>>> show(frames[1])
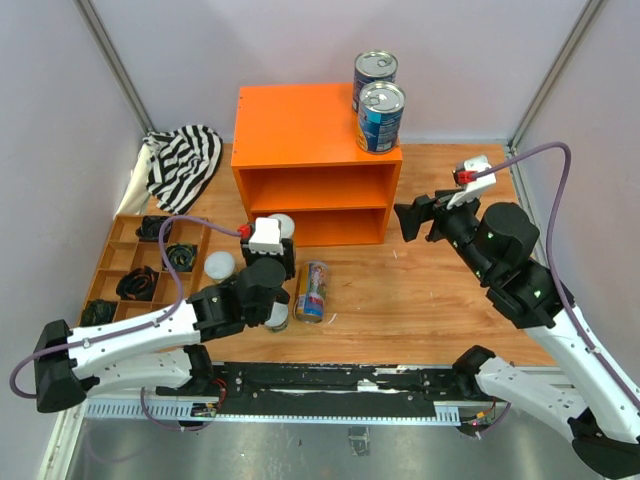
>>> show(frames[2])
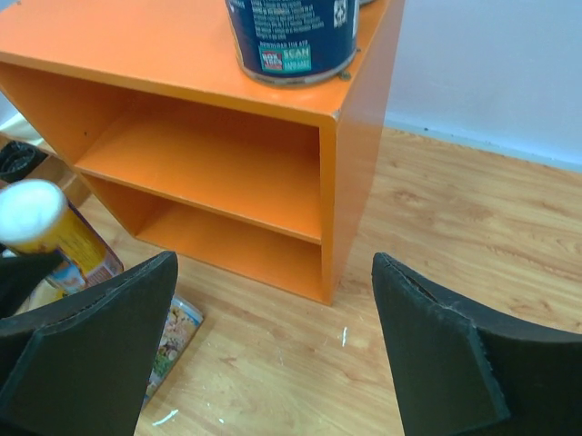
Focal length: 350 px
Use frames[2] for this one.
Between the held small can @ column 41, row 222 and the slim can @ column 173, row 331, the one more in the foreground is the held small can.
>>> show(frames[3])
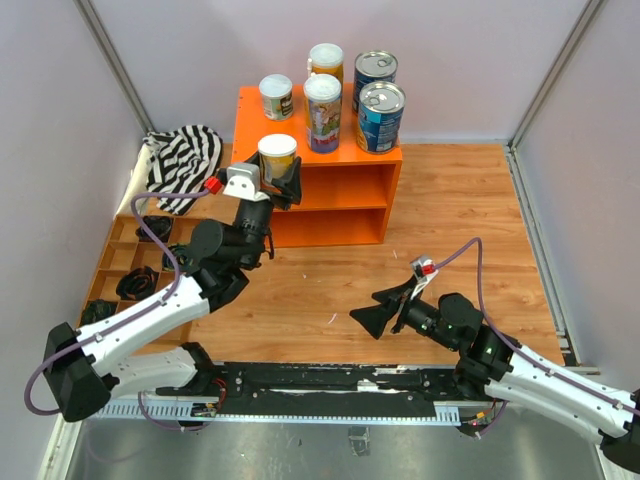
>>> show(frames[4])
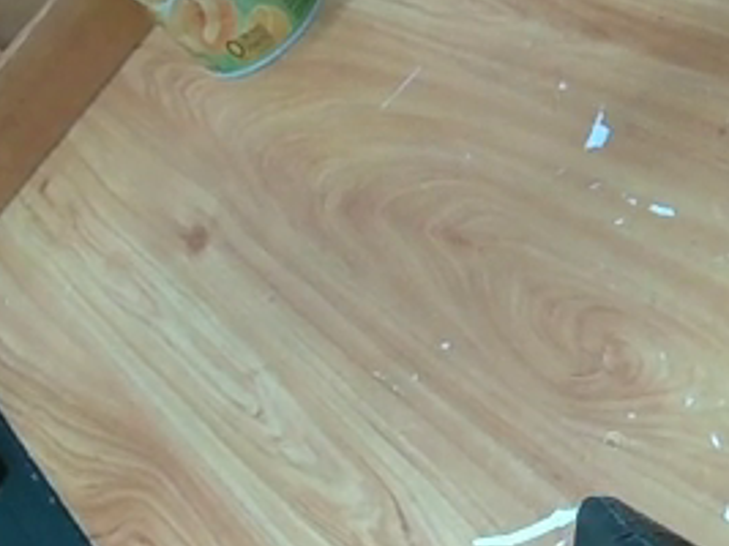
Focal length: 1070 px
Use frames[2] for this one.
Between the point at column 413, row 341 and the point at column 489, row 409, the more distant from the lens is the point at column 413, row 341.
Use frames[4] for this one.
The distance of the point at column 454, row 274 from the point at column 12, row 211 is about twenty-eight centimetres.
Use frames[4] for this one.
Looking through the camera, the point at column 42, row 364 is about forty-six centimetres away.
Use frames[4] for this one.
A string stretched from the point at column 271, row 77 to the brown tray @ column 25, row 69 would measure fourteen centimetres.
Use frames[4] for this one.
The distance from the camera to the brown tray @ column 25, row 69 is fifty-three centimetres.
